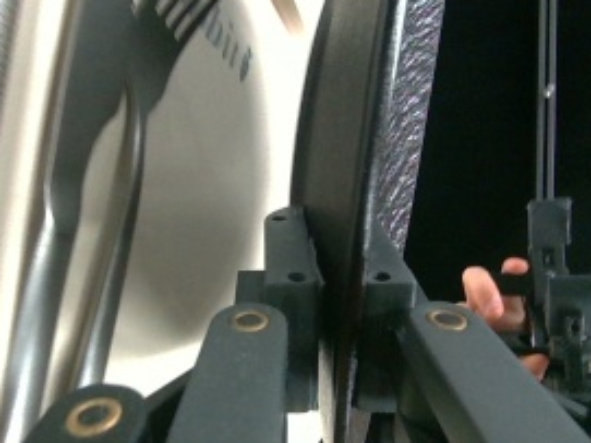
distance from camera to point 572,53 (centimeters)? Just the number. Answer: 104.4
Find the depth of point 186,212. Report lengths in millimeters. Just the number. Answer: 169
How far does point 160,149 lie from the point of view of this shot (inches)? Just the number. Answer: 5.8
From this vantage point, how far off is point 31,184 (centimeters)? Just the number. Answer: 9.4
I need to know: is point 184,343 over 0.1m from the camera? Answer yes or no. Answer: Yes
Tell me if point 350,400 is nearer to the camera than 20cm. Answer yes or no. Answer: Yes
